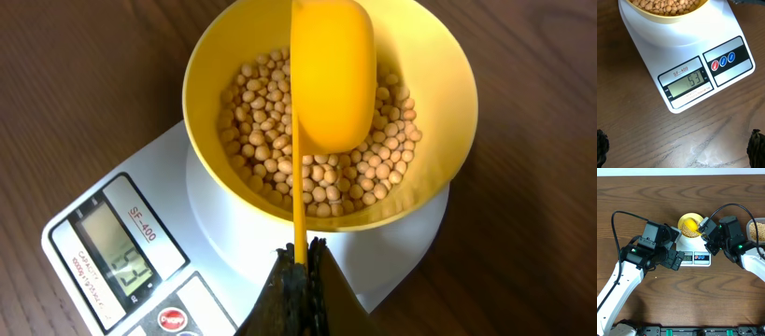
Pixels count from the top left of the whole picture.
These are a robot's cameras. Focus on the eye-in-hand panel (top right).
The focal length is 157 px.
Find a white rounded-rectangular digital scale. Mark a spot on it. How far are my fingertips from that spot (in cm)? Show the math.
Where the fingertips would meet: pixel (678, 141), depth ≈ 9.5 cm
White rounded-rectangular digital scale: pixel (669, 48), depth ≈ 21.7 cm
Forward = object depth - fingertip depth = 21.7 - 9.5 = 12.2 cm
Right of the fingertips ≈ -1.5 cm
Down from the fingertips ≈ -8.7 cm
Distance = sqrt(forward^2 + right^2 + down^2) = sqrt(12.2^2 + (-1.5)^2 + (-8.7)^2) = 15.1 cm
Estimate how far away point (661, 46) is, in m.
0.21
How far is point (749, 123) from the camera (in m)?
0.26
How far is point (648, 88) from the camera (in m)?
0.24
